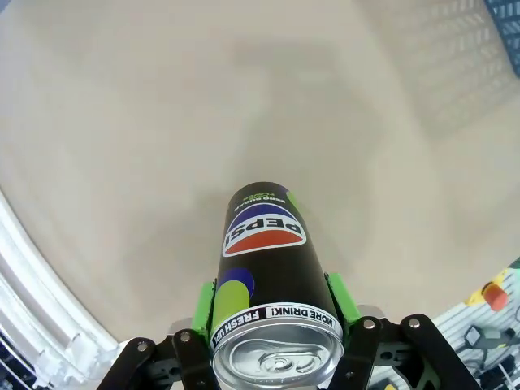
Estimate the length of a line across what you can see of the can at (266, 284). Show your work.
Actual size ≈ 4.6 cm
Edges: (216, 287), (326, 282)
Apparent size = √((326 − 216)² + (287 − 282)²) = 110 px
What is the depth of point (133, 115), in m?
0.229
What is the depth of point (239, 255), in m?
0.126
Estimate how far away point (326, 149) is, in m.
0.237
